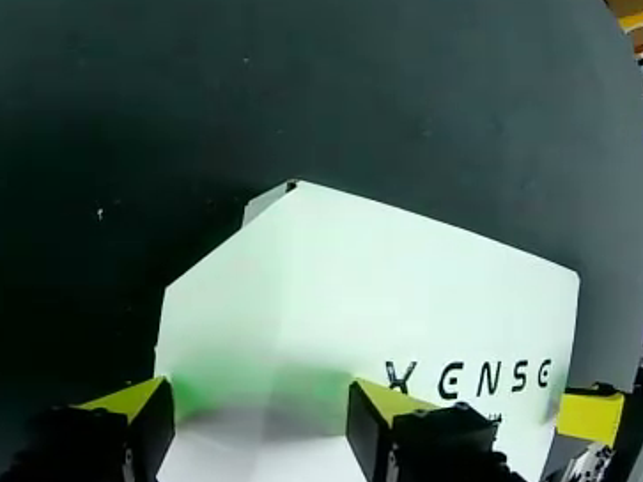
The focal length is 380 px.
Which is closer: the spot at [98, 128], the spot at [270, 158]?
The spot at [98, 128].
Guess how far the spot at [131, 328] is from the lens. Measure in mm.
122 mm.
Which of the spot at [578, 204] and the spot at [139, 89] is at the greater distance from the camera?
The spot at [578, 204].
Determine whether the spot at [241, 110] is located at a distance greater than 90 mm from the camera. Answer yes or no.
Yes.
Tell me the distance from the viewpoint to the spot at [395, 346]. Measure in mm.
121 mm.
